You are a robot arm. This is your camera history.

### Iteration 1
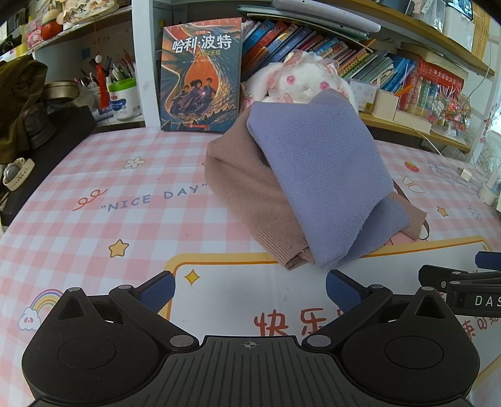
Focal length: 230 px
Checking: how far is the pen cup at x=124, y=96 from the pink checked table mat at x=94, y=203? 33.2 cm
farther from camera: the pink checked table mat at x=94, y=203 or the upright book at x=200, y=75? The upright book
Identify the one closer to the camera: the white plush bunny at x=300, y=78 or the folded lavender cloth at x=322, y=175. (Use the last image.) The folded lavender cloth
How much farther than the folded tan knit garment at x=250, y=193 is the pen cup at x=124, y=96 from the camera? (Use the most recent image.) 19.3 cm

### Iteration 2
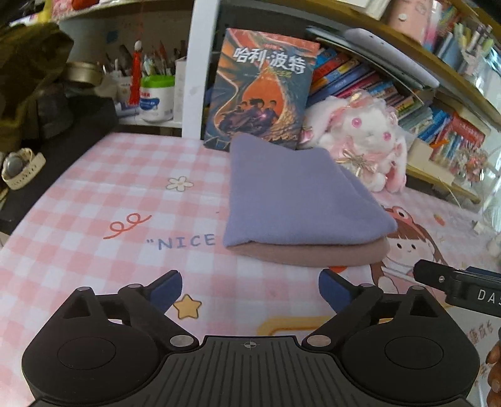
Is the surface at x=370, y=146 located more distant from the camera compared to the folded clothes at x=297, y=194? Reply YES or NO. YES
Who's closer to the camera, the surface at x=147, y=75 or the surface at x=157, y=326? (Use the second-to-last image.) The surface at x=157, y=326
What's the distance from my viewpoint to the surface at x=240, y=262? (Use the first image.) 22.3 cm
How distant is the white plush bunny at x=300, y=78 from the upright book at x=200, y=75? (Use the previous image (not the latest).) 17.8 cm
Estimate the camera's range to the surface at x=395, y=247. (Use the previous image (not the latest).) 24.2 cm
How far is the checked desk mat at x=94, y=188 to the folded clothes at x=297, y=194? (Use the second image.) 27.2 cm
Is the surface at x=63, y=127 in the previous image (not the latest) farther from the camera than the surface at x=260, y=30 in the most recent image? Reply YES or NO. NO
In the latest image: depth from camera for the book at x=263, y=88 34.1 cm
